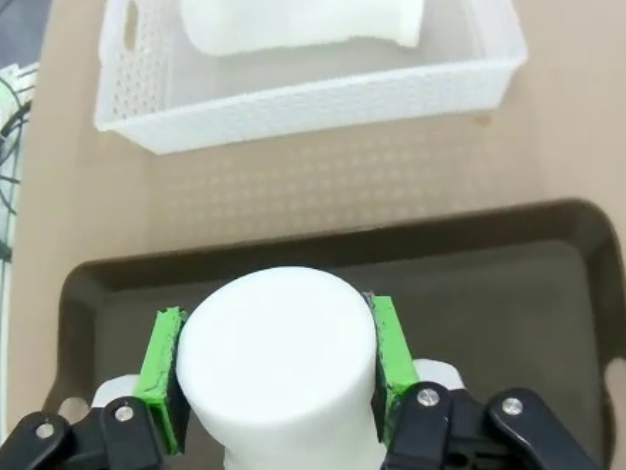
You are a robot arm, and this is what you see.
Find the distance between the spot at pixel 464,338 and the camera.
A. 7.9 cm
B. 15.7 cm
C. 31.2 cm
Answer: C
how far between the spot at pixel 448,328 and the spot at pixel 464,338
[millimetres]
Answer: 12 mm
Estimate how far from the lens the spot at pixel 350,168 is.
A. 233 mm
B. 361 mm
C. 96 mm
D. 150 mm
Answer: B
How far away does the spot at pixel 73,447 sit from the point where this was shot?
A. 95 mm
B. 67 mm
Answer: A
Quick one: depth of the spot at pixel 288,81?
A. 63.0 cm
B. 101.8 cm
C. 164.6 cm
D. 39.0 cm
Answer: D
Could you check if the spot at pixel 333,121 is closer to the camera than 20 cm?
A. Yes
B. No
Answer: B
